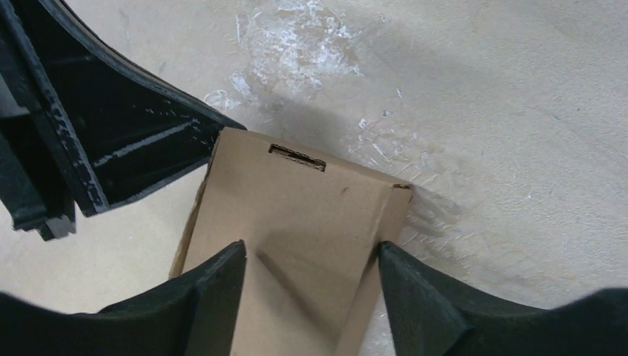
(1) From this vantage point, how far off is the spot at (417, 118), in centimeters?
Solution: 17.9
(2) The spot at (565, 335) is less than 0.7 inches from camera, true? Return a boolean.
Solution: False
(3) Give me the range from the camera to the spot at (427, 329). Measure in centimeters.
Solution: 8.5
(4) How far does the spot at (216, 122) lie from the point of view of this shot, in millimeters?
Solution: 171
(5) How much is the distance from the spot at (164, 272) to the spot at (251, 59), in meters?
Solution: 0.169
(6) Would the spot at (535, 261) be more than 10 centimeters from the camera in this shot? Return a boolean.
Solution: True
